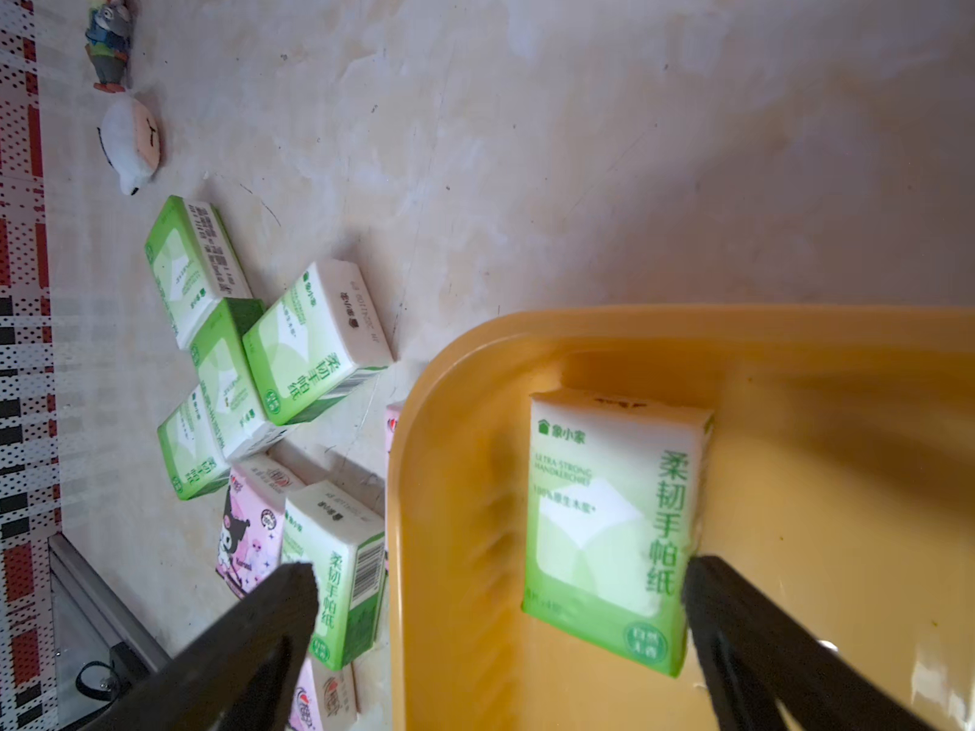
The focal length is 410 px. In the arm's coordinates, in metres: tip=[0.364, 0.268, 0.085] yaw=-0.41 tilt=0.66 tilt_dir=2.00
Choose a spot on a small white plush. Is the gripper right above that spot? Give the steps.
Small white plush: at (130, 141)
Spot straight below the gripper: (555, 530)
Gap right in the image ≈ -0.315 m
Gap up in the image ≈ 0.183 m
Image right, in the arm's axes = (cos(yaw), sin(yaw)) = (cos(-0.41), sin(-0.41)) = (0.917, -0.399)
Image up, in the arm's axes = (-sin(yaw), cos(yaw)) = (0.399, 0.917)
Move = gap right · image right + gap up · image up = -0.315 · (0.917, -0.399) + 0.183 · (0.399, 0.917) = (-0.216, 0.293) m
Goal = tip + move = (0.364, 0.268) + (-0.216, 0.293) = (0.148, 0.561) m
Distance to move = √((-0.216)² + 0.293²) = 0.364 m
Lined up (within 0.02 m)? 0.364 ≥ 0.02, so no
